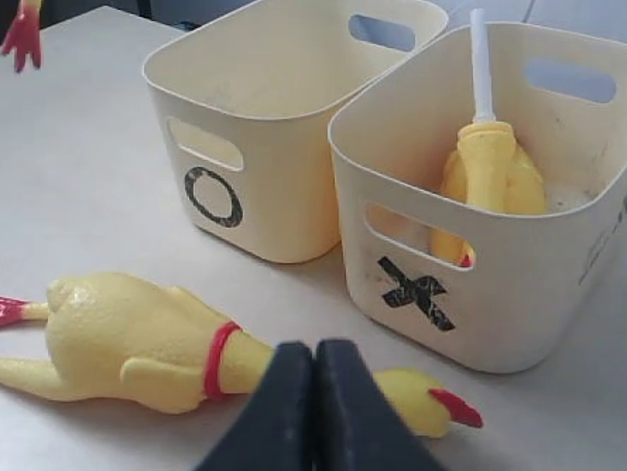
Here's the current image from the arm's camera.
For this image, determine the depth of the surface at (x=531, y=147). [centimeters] 61.1 cm
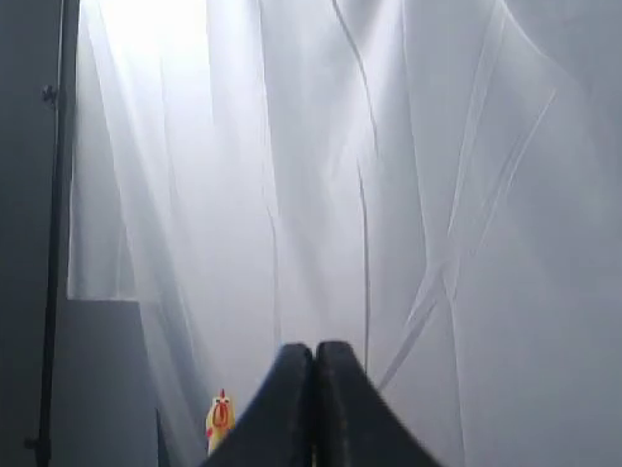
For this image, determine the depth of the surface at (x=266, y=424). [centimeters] 8.7 cm
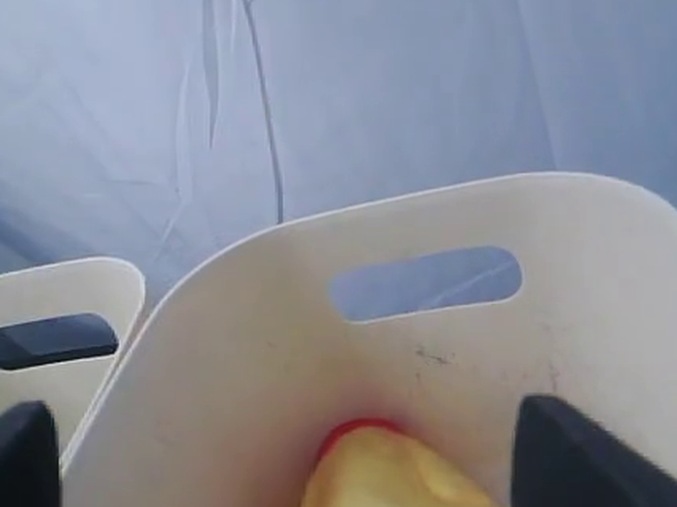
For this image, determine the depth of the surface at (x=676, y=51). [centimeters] 42.6 cm
